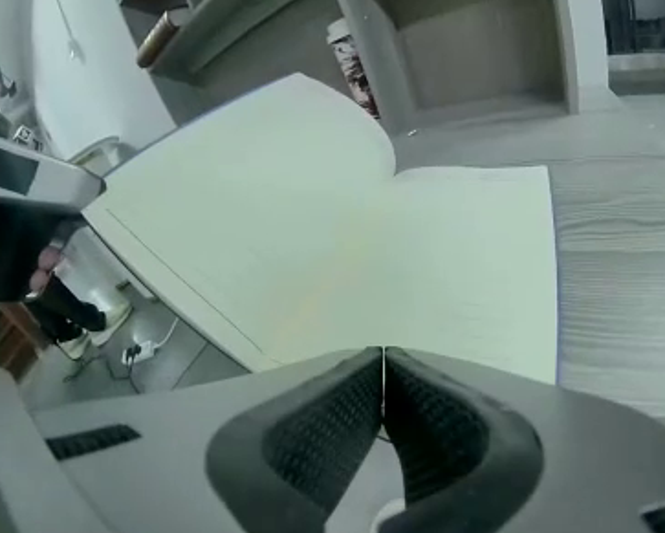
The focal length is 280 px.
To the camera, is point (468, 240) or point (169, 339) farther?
point (169, 339)

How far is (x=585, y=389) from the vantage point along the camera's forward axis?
79 millimetres

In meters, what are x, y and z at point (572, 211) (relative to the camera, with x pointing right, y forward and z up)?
(0.153, 0.134, 0.030)

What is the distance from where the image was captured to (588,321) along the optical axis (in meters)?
0.09

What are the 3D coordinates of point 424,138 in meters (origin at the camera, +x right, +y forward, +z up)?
(0.116, 0.319, 0.166)

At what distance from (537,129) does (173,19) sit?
0.69m

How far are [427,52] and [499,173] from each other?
31.8 centimetres

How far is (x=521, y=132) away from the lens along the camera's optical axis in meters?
0.23

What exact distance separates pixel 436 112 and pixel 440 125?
0.07m

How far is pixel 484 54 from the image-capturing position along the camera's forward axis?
30.4 centimetres

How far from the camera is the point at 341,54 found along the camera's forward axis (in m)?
0.36

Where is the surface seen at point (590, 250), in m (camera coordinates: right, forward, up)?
(0.139, 0.112, 0.003)

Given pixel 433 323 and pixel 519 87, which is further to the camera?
pixel 519 87

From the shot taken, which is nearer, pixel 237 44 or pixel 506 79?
pixel 506 79

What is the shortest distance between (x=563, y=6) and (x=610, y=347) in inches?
12.49

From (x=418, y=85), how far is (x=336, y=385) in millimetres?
497

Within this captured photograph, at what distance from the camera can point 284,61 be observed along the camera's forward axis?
512mm

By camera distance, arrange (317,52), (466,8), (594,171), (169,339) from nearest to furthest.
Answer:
(594,171) < (466,8) < (317,52) < (169,339)

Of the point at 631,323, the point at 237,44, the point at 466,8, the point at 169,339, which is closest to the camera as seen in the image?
the point at 631,323

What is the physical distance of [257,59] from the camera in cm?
54.1

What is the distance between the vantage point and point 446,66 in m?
0.35

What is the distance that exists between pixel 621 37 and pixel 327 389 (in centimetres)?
351.6

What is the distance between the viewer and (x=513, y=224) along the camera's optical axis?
0.501 feet
